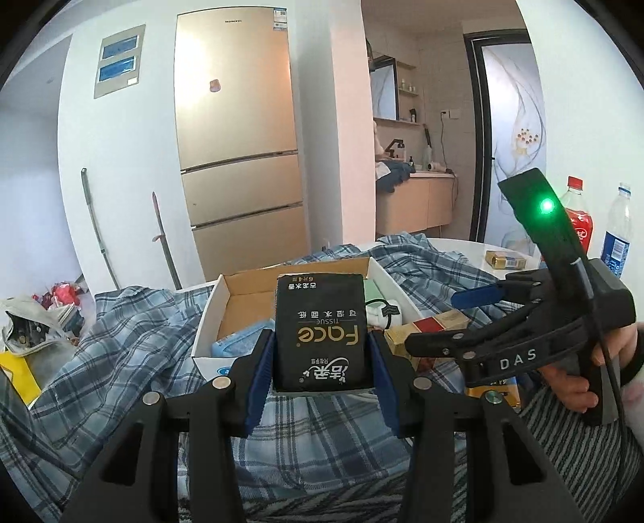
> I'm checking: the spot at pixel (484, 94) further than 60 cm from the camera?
yep
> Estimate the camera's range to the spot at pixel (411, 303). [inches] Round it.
11 in
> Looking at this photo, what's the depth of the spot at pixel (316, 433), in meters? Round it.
0.17 m
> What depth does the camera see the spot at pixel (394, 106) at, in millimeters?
1667 mm
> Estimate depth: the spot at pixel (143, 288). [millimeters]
350 mm
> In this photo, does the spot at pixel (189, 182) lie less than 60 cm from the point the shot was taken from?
nope
